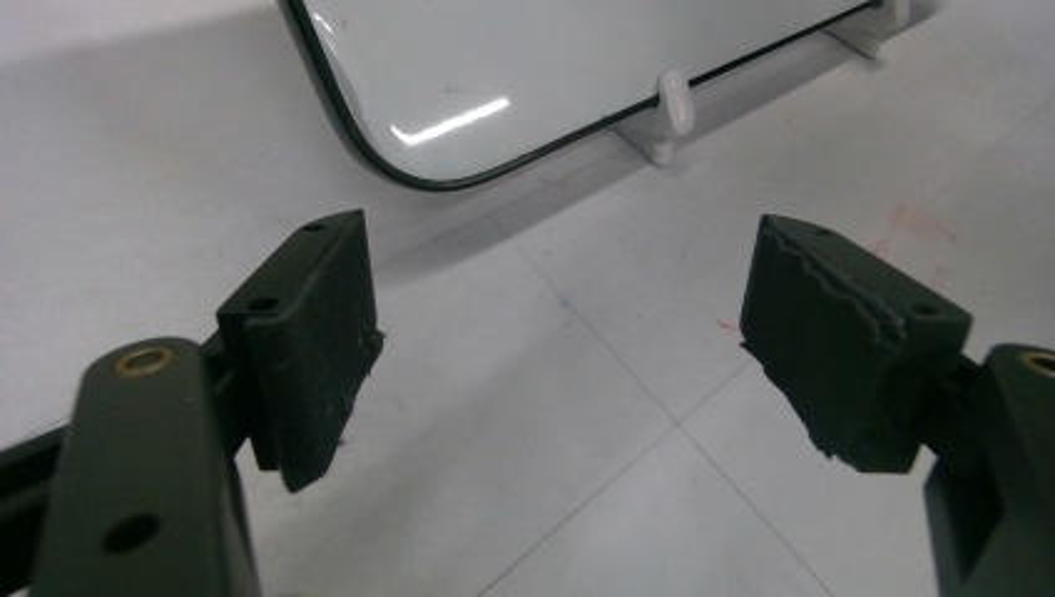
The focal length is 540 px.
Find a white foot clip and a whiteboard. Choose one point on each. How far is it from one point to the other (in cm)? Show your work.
White foot clip: at (653, 128), depth: about 20.2 cm
Whiteboard: at (474, 80), depth: about 15.3 cm
Difference across the image: about 6.2 cm
Depth difference = 20.2 - 15.3 = 4.9 cm
Straight-line distance = sqrt(difference across the image^2 + depth difference^2) = sqrt(6.2^2 + 4.9^2) = 7.9 cm
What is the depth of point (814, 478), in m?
0.154
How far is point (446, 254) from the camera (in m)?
0.176
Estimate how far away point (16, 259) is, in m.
0.152
